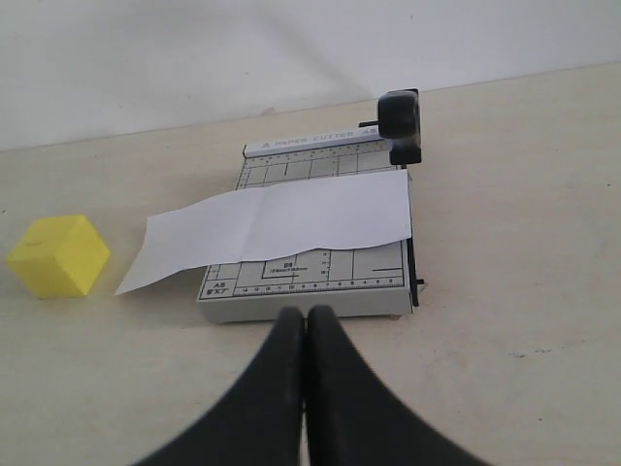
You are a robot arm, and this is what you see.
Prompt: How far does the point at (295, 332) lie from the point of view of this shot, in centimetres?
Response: 10.1 cm

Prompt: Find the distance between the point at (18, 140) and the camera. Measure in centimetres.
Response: 80.7 cm

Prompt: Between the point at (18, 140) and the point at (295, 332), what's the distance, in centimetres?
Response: 86.2 cm

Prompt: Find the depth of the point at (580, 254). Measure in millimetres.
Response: 395 mm

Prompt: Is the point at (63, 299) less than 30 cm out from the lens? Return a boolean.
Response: false

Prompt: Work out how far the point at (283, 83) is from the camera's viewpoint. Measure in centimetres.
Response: 66.5 cm

